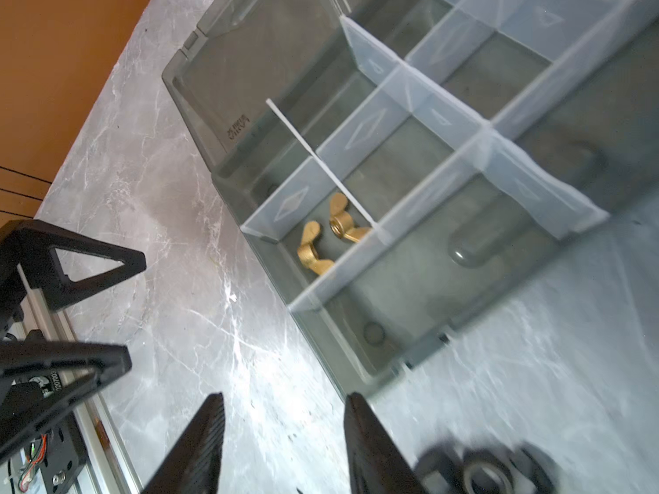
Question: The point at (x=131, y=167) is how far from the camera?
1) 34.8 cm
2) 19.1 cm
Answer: 1

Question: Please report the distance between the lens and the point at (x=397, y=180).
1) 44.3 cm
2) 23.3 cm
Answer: 2

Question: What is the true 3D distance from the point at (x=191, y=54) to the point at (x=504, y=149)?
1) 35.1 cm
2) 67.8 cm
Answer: 1

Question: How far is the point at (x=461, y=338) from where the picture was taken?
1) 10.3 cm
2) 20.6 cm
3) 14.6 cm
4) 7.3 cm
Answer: 2

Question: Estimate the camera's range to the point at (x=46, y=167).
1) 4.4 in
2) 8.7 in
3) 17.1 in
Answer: 3

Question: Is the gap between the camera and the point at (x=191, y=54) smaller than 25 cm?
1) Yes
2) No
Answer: 2

